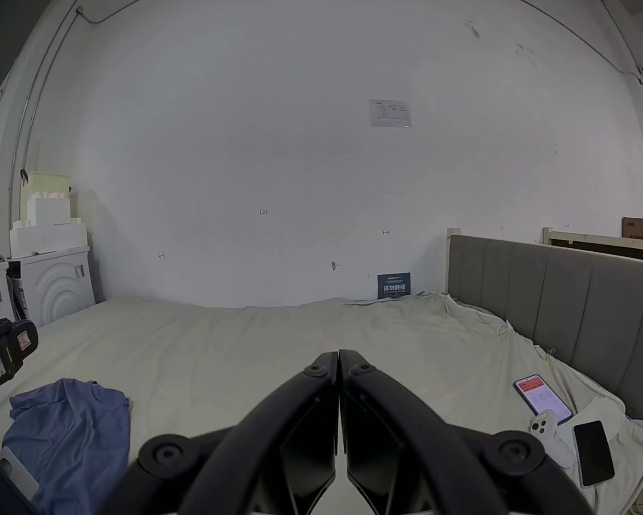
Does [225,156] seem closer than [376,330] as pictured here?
No

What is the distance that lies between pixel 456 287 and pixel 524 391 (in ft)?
2.27

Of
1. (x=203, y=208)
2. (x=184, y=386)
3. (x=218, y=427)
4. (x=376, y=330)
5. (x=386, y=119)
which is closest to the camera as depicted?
(x=218, y=427)

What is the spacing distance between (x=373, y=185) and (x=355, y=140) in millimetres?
247

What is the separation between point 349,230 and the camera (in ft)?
3.89

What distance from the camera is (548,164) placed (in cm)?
108.9

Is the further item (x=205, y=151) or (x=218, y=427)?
(x=205, y=151)

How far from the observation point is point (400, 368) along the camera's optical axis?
56.9 cm

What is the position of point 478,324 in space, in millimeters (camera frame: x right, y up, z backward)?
(528, -235, -696)

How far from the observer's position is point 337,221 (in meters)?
1.18

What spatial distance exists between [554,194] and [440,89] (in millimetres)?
1085

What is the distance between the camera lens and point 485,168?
3.668ft

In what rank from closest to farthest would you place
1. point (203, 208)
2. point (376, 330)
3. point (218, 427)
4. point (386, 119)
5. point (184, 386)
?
point (218, 427), point (184, 386), point (376, 330), point (386, 119), point (203, 208)

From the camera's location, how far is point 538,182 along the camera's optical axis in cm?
111.4

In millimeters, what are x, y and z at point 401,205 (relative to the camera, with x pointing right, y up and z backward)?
(399, 264, -1163)

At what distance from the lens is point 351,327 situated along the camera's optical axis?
852 mm

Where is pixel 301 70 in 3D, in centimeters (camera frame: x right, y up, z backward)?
(-13.1, 100.8, -106.5)

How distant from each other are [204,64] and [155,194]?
835mm

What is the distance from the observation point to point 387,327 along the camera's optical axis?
81.9 cm

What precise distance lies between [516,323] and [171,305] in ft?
4.97

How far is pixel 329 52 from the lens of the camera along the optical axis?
1043 millimetres

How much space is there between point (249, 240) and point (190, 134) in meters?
0.70

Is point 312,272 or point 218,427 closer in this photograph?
point 218,427
